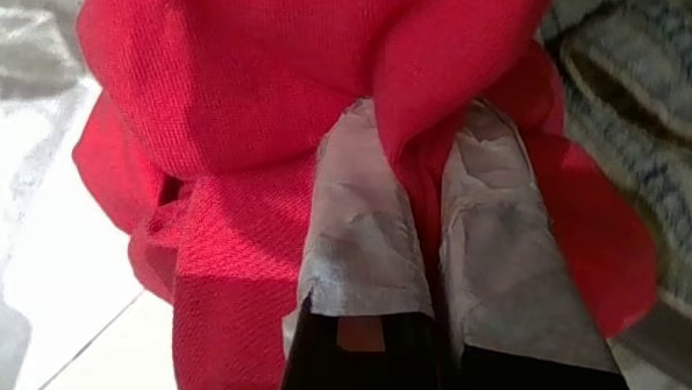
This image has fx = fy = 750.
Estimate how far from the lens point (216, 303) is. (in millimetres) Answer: 125 mm or so.
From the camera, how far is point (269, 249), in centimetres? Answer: Maybe 12.3 cm.
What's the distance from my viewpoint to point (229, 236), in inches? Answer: The camera is 4.9 in from point (229, 236).
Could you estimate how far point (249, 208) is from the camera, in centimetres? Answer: Approximately 12.6 cm.
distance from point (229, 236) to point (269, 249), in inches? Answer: Roughly 0.3 in in a straight line.
